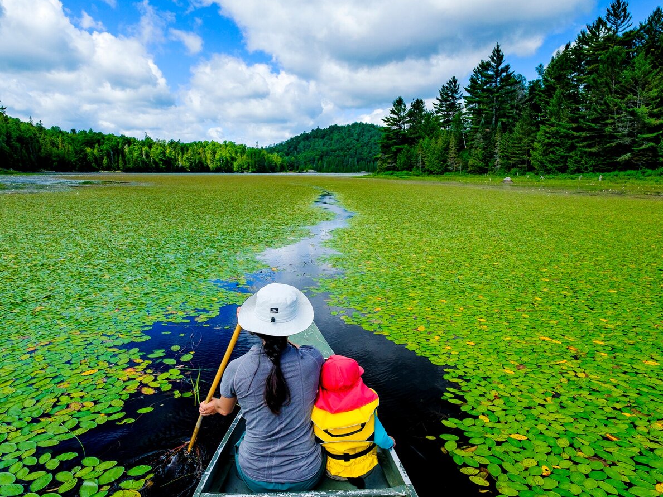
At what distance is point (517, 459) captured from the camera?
261 centimetres

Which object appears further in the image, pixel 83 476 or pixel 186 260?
pixel 186 260

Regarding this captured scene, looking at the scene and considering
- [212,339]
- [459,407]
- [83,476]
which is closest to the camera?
[83,476]

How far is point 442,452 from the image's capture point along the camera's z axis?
2787mm

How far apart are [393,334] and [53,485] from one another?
3.51 meters

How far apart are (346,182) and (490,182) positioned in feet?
57.1

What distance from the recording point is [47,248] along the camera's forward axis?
8.28m

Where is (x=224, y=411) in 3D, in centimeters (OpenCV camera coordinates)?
(-62, 95, 209)

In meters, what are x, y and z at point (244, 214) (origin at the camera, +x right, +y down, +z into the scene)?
(-3.61, -1.39, 15.05)

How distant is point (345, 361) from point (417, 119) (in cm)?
6925

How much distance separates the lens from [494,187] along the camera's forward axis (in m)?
32.1

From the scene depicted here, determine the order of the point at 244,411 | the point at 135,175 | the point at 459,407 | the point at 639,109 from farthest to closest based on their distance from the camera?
the point at 135,175 → the point at 639,109 → the point at 459,407 → the point at 244,411

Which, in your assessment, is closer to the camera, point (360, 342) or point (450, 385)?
point (450, 385)

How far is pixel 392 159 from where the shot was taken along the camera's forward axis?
65.9m

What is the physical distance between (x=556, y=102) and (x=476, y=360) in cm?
4602

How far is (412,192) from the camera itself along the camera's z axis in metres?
27.6

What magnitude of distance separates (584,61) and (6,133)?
8588 cm

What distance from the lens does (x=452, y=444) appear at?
111 inches

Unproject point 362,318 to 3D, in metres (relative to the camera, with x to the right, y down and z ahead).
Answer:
(0.43, 0.98, 5.16)

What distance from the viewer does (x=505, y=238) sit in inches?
398

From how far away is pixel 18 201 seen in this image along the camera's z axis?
56.8 feet

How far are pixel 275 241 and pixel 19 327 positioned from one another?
6.13 metres

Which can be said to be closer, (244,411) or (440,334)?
(244,411)
